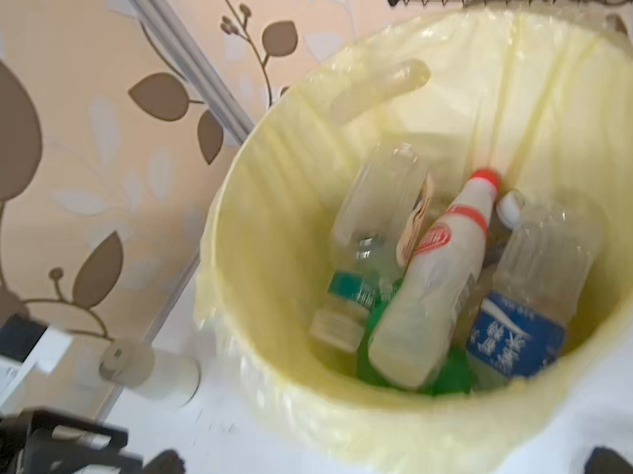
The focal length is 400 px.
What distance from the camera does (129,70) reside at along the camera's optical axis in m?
0.645

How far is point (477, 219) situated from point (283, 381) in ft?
0.656

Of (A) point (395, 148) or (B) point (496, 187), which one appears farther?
(A) point (395, 148)

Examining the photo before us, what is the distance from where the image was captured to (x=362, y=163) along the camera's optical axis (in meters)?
0.376

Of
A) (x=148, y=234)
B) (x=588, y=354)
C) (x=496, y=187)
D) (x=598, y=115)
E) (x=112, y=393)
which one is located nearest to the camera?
(x=588, y=354)

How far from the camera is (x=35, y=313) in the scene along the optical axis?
61.7cm

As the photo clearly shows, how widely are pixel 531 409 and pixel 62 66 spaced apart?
2.139 feet

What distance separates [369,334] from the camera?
31.0cm

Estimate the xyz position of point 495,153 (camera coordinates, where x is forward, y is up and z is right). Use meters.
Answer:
(0.325, 0.066, 0.154)

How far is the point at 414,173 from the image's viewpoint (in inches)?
14.10

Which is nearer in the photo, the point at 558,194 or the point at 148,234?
the point at 558,194

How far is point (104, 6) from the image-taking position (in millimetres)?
604

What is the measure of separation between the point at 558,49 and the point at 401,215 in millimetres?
164

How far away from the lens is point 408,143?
1.175 ft

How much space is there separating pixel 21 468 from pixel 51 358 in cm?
7.6

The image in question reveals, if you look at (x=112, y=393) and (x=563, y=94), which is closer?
(x=563, y=94)

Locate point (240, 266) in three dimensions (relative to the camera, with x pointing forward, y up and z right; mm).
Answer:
(278, -19, -48)

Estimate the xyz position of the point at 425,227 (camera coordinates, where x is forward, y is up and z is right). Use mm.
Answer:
(361, 8, 103)

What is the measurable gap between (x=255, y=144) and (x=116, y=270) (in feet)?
1.557

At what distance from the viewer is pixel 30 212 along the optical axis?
1.932 feet

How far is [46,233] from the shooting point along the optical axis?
23.97 inches

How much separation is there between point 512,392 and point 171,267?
27.56 inches

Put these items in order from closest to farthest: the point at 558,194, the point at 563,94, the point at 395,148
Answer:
1. the point at 563,94
2. the point at 558,194
3. the point at 395,148
